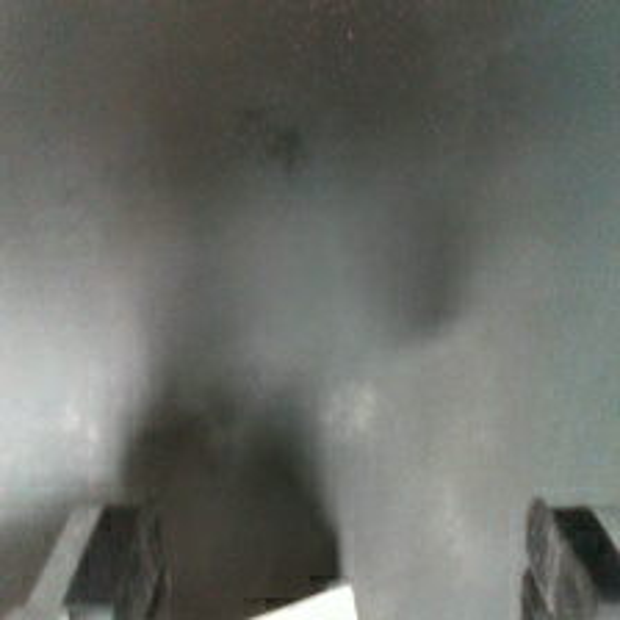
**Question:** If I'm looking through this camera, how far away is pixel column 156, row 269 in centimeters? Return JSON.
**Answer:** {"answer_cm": 9.3}

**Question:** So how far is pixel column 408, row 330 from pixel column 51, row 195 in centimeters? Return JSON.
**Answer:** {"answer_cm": 7.9}

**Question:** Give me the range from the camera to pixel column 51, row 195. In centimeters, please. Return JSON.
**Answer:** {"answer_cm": 8.7}

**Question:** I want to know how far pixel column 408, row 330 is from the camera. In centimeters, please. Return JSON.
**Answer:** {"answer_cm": 10.5}

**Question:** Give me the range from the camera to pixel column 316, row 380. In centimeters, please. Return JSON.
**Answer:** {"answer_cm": 10.4}

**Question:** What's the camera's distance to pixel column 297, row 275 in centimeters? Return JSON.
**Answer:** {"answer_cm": 9.8}

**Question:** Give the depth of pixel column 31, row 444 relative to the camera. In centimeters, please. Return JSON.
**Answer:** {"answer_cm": 9.6}

